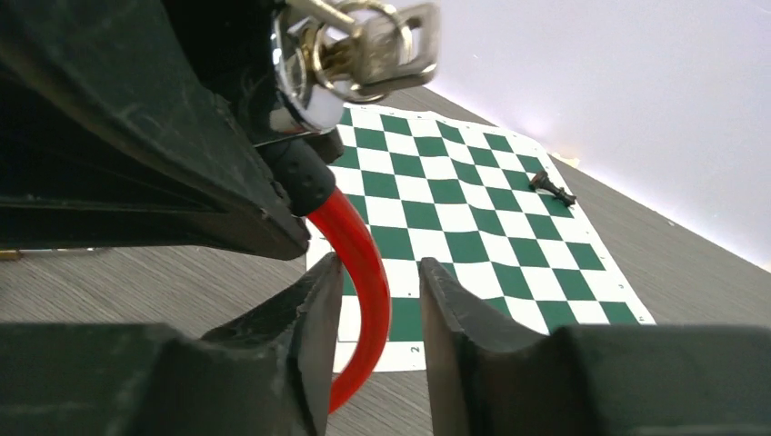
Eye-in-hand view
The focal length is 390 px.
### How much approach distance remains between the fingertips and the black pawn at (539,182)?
25.2 centimetres.

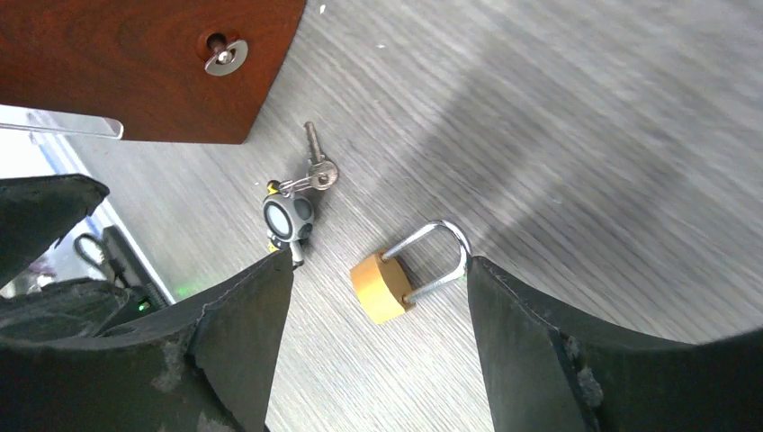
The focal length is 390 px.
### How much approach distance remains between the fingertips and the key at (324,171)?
6.0 centimetres.

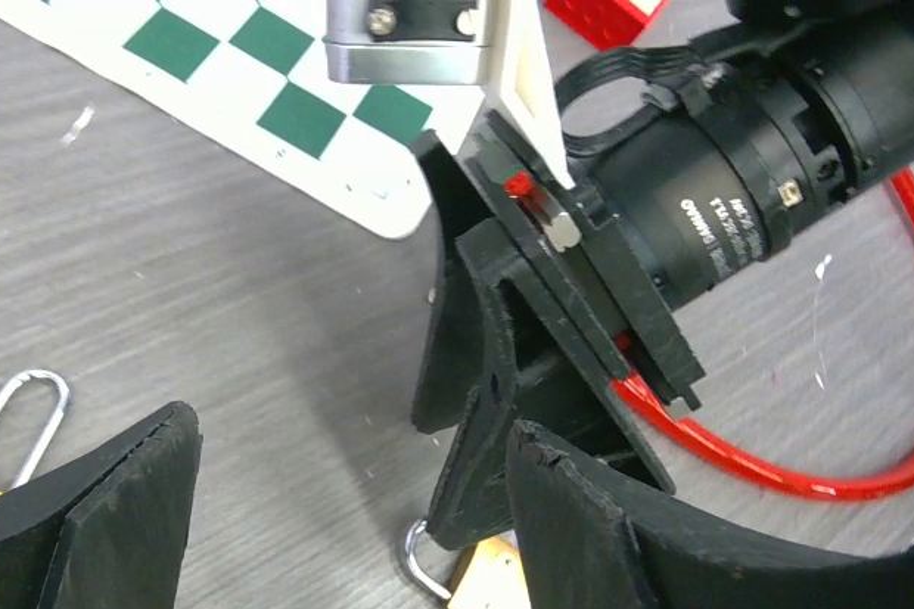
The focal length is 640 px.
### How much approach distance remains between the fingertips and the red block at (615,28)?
34.3 centimetres.

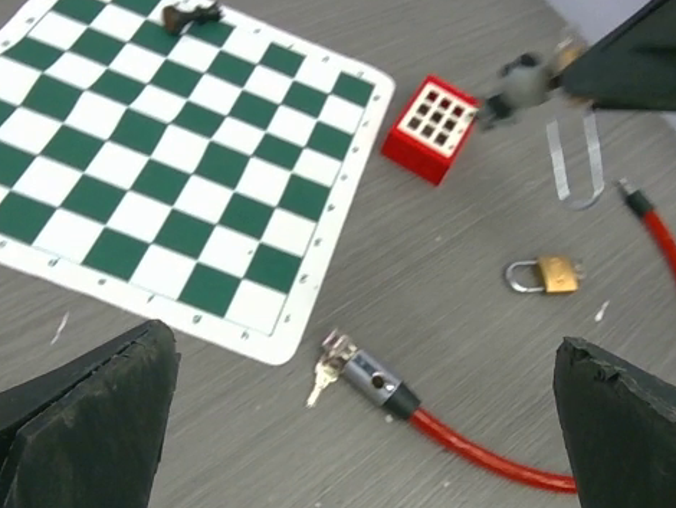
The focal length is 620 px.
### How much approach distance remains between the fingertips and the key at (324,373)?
15.9 centimetres.

